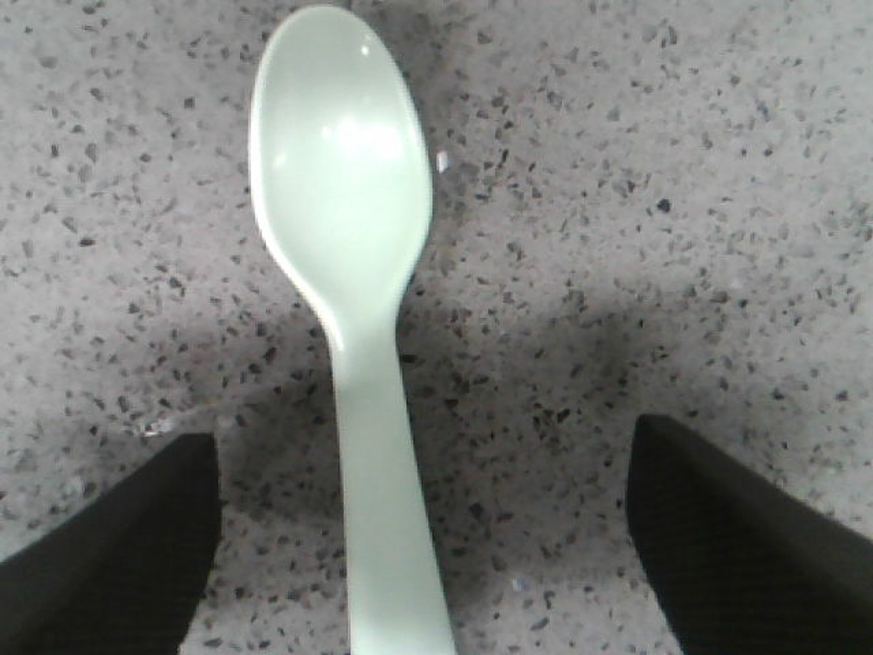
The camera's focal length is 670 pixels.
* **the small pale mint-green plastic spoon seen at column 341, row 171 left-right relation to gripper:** left
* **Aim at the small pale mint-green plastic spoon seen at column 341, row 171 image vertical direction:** up
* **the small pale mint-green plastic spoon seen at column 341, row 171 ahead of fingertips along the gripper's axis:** 23 millimeters
